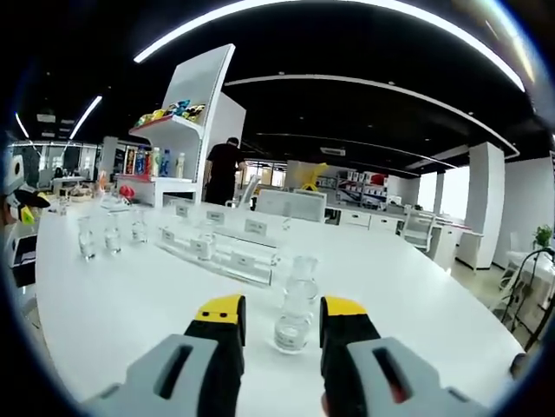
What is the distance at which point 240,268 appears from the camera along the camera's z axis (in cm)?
34.8

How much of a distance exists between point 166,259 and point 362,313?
0.417m

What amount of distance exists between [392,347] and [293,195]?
3.948 feet

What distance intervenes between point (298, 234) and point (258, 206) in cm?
55.9

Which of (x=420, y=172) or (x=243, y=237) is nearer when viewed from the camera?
(x=243, y=237)

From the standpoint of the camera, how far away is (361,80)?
2060 millimetres

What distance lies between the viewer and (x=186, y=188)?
3.456 feet

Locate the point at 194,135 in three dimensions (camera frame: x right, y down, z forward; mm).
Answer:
(-612, -501, 1064)

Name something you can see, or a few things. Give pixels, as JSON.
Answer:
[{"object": "person", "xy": [224, 168]}, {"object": "long white worktop", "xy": [130, 304]}]

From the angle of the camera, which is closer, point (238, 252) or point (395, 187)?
point (238, 252)

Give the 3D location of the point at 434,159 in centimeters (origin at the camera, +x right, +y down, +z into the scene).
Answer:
(429.1, -142.2, 380.7)

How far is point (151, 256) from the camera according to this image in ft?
1.101

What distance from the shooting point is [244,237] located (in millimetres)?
379

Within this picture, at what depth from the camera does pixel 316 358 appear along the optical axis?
16.5cm

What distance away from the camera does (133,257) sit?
30.2 centimetres

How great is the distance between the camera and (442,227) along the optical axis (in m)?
1.901

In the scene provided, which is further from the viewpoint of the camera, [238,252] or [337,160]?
[337,160]

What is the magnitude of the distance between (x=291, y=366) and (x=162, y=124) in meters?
1.287
